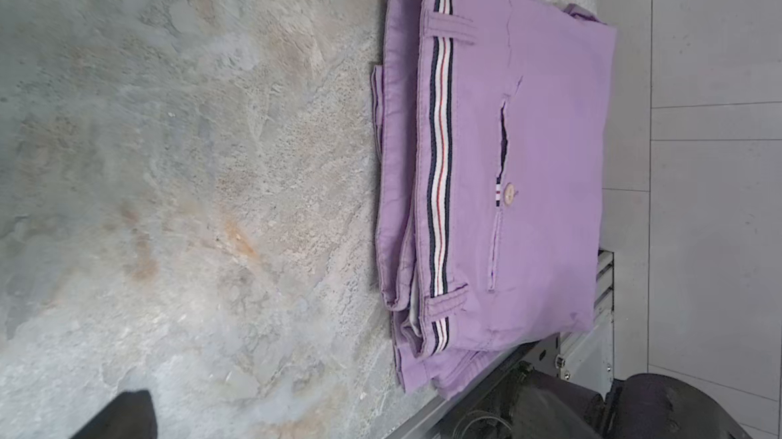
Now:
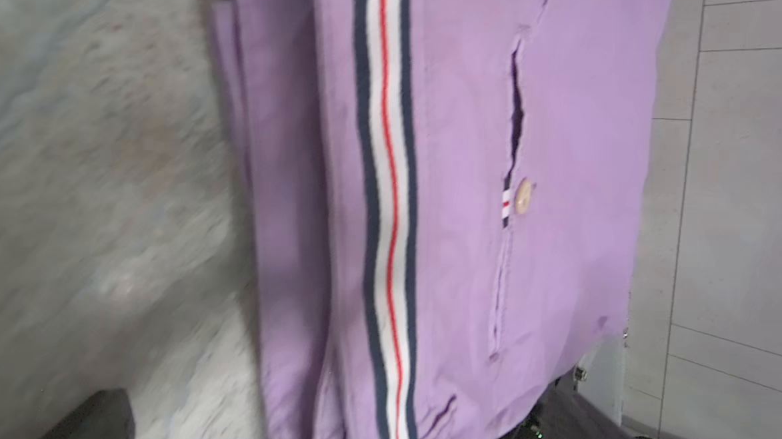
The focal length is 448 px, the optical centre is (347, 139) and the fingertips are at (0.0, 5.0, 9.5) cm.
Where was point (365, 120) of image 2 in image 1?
[432, 116]
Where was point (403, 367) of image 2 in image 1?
[442, 245]
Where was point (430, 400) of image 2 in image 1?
[454, 275]
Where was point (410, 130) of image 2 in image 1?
[449, 126]
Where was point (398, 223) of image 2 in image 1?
[443, 167]
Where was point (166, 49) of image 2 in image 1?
[356, 81]
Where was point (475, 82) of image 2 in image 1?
[478, 113]
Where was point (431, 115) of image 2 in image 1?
[458, 122]
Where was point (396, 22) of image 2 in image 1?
[446, 79]
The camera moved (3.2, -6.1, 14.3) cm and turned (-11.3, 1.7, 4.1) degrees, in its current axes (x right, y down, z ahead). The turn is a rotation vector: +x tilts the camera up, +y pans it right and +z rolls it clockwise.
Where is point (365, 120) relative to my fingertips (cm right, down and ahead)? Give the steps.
Match in image 1: (432, 116)
Lens distortion: small
Without the rotation = (432, 116) rotated by (11.3, -1.7, -4.1) degrees = (416, 20)
Disparity in y = 20 - 120 = -100 px
Pixels from centre = 20 - 139 = -119 px
Depth = (focal length * move down - pixels from centre * move ahead) / disparity = (448 * (-6.1) - (-119) * 14.3) / (-100) = (-2732.8 - (-1701.7)) / (-100) = -1031.1 / (-100) = 10.3 cm
Right of the camera = (x - centre x) * depth / focal length = (365 - 347) * 10.3 / 448 = 0.4 cm
Down from the camera = (y - centre y) * depth / focal length = (120 - 139) * 10.3 / 448 = -0.4 cm
From the fingertips = (right, down, depth) - fingertips = (0.4, -0.4, 10.3) - (0.0, 5.0, 9.5) = (0.4, -5.4, 0.8) cm
Between the fingers? no
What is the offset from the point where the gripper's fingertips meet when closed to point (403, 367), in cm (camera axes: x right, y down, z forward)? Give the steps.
Match in image 1: (442, 245)
Lens distortion: small
Without the rotation = (442, 245) rotated by (11.3, -1.7, -4.1) degrees = (430, 148)
Disparity in y = 148 - 367 = -219 px
Pixels from centre = 148 - 139 = 9 px
Depth = (focal length * move down - pixels from centre * move ahead) / disparity = (448 * (-6.1) - 9 * 14.3) / (-219) = (-2732.8 - 128.7) / (-219) = -2861.5 / (-219) = 13.1 cm
Right of the camera ≈ 1.7 cm
Down from the camera ≈ 6.3 cm
From the fingertips = (right, down, depth) - fingertips = (1.7, 6.3, 13.1) - (0.0, 5.0, 9.5) = (1.7, 1.3, 3.6) cm
Between the fingers? no
